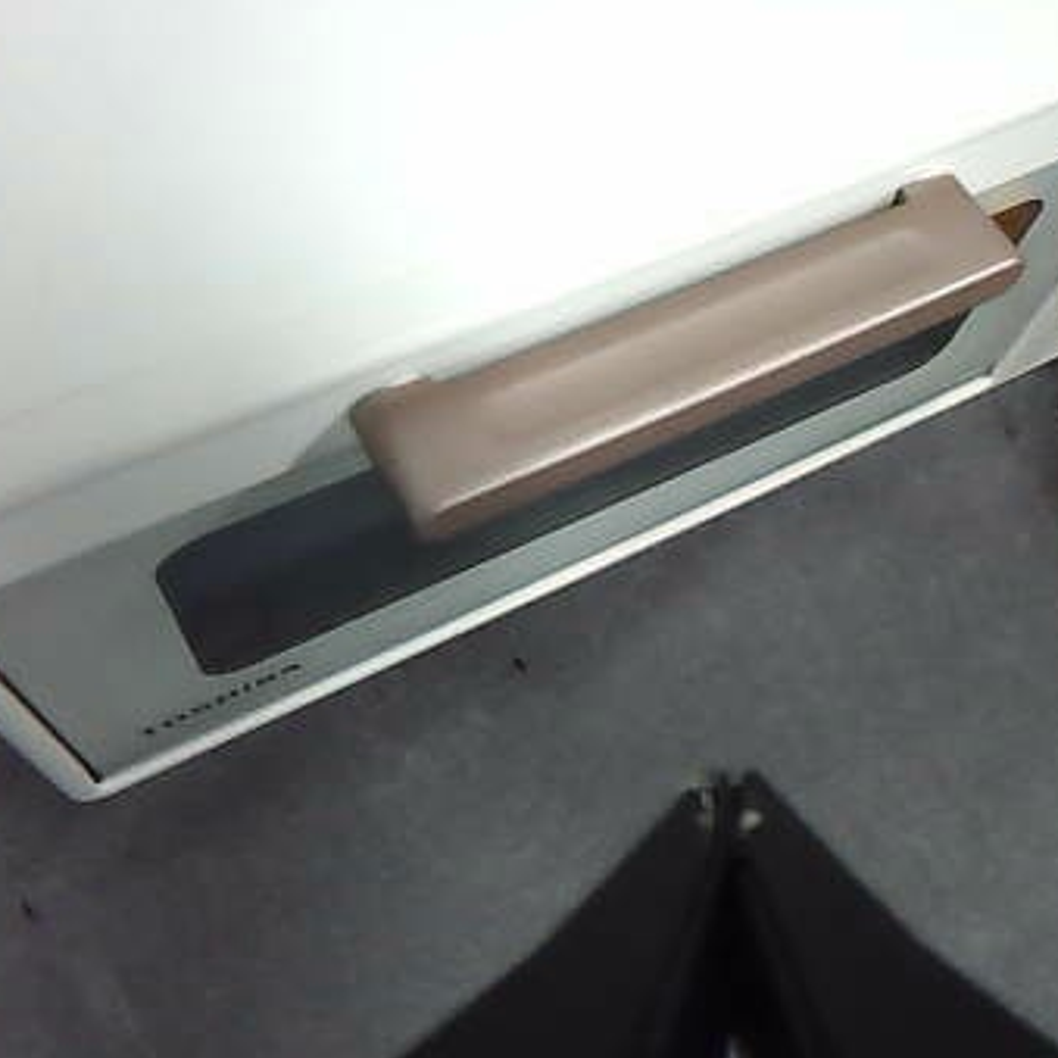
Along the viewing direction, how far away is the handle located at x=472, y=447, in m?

0.252 m

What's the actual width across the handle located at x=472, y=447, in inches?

1.0 in

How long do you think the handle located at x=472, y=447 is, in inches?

5.2 in

